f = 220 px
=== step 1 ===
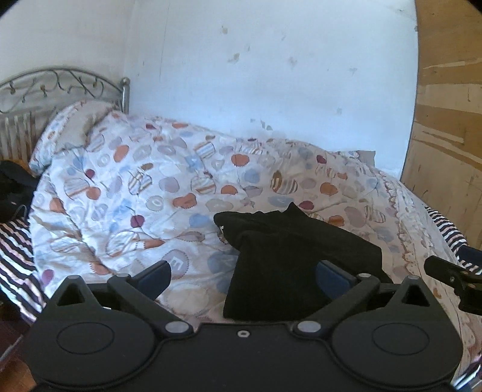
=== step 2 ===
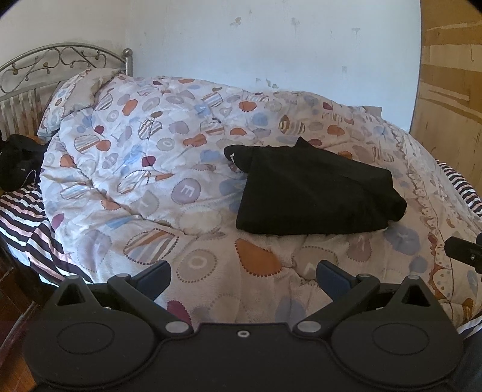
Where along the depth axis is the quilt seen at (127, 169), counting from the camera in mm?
495
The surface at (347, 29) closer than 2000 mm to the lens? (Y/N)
Y
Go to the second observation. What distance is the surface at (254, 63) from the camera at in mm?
1378
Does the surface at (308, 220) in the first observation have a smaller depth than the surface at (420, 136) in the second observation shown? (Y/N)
Y
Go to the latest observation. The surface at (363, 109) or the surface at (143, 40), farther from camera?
surface at (143, 40)
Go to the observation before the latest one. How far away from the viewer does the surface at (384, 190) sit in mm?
721
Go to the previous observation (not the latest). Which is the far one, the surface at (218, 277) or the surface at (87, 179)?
surface at (87, 179)
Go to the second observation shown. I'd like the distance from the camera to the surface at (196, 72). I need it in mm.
1484
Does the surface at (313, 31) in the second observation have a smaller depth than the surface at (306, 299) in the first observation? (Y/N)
N
